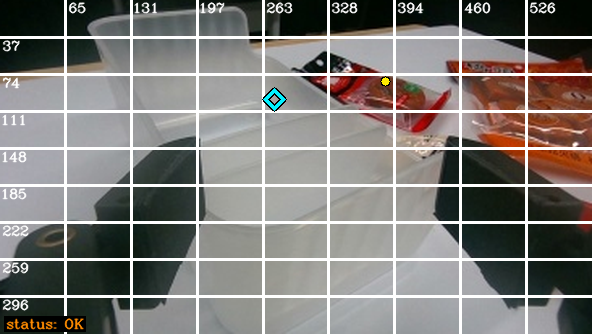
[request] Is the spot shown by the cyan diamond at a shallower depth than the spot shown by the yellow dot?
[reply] yep
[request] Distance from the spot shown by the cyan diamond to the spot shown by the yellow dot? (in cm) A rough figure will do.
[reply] 13 cm
